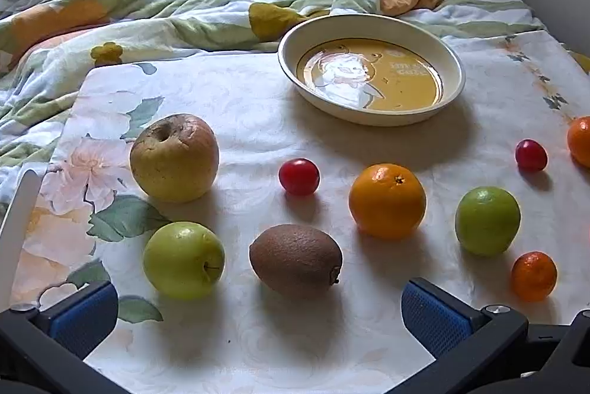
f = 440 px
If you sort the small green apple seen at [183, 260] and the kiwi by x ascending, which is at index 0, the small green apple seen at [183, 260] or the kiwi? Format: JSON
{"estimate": "the small green apple"}

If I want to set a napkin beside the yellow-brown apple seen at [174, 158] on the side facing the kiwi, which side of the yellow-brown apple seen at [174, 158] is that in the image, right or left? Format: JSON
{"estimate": "right"}

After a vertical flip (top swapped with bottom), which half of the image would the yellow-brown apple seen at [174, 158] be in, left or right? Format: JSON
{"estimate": "left"}

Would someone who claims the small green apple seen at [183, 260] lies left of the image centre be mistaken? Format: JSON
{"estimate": "no"}

